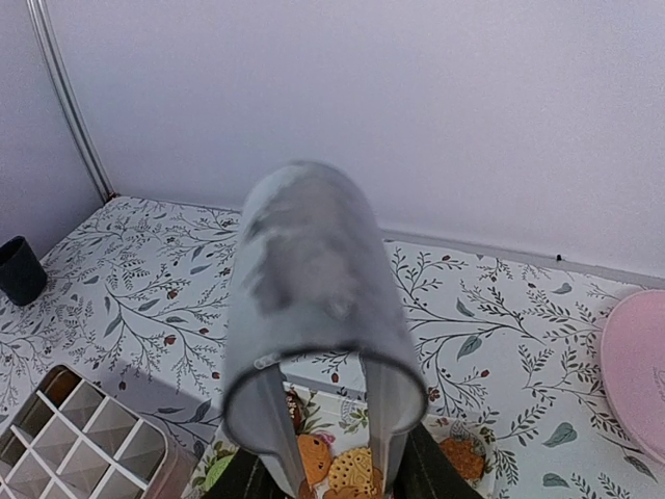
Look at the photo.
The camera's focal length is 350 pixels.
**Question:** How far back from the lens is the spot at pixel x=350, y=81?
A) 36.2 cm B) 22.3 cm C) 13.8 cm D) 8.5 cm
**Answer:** A

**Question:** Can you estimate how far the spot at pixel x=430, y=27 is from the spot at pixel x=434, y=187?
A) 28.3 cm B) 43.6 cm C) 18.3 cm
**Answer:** C

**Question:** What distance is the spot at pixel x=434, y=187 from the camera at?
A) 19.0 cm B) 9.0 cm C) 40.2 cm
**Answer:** C

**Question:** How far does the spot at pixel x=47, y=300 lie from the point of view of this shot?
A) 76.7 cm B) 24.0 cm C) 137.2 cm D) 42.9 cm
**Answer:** D

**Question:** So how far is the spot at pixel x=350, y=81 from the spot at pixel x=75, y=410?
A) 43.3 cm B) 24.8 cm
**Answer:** A

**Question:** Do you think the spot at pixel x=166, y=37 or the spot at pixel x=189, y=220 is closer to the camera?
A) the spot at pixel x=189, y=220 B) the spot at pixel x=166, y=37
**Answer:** B

